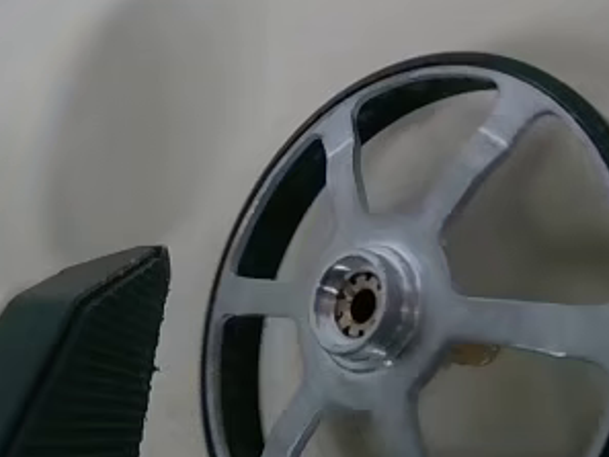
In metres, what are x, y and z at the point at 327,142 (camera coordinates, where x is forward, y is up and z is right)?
(0.121, 0.013, 0.003)

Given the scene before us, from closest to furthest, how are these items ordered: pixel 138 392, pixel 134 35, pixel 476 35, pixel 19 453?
pixel 19 453 < pixel 138 392 < pixel 476 35 < pixel 134 35

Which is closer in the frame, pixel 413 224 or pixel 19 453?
pixel 19 453

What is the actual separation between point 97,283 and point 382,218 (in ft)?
0.14

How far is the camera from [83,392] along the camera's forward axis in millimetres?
74

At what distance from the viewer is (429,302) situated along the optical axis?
0.10m

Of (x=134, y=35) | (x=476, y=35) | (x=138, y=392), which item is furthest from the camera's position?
(x=134, y=35)

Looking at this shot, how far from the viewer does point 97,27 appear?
0.789 ft

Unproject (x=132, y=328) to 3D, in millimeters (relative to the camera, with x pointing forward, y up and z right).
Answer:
(89, -11, -19)

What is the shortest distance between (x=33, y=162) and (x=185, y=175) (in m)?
0.08

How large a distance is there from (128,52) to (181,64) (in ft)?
0.09

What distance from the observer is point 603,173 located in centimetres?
9.2

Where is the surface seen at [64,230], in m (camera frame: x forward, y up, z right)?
(0.225, 0.000, -0.065)

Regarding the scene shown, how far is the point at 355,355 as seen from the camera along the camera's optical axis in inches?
4.11

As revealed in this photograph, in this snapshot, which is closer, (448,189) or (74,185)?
(448,189)

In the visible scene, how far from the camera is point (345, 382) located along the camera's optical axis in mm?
107

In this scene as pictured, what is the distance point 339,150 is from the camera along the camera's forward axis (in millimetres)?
119

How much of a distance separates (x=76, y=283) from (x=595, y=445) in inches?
2.22

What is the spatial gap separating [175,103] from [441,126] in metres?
0.09

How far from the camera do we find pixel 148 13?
0.22 meters

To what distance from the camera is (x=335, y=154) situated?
0.391 ft

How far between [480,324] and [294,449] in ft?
0.13
